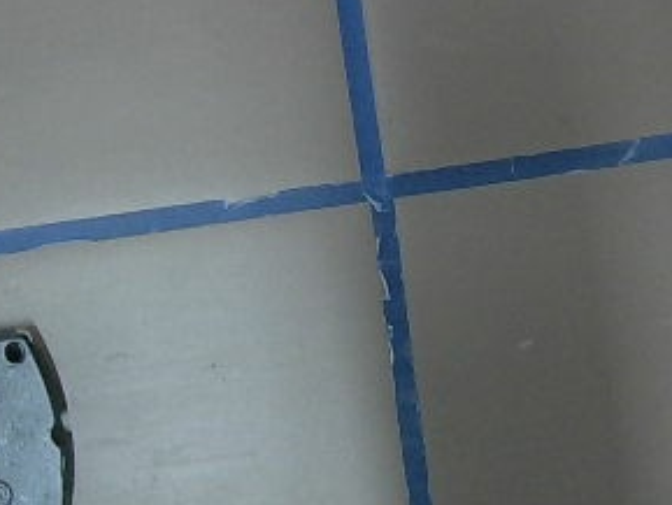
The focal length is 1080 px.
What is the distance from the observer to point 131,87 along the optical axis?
0.43 m

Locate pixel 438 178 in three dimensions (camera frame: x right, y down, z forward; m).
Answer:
(0.042, -0.030, 0.442)

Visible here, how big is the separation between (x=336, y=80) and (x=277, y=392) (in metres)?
0.13

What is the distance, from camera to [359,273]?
44.7cm

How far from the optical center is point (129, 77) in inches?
17.12

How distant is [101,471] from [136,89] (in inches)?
6.39

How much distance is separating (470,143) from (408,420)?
0.12m

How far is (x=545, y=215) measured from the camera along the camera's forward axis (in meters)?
0.45

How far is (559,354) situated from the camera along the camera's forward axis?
0.45m

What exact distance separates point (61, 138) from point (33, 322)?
0.08 m

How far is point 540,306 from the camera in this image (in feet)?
1.48

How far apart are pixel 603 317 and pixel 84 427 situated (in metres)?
0.22

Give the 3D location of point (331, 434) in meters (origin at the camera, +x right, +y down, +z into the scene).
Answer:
(-0.002, 0.077, 0.457)

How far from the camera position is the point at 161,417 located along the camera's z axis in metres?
0.46

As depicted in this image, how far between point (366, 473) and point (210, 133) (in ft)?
0.52

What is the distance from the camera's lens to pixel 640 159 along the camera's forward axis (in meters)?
0.44

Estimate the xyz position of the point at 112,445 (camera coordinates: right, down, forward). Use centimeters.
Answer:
(-9.5, 8.2, 45.7)

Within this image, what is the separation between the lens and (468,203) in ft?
1.46
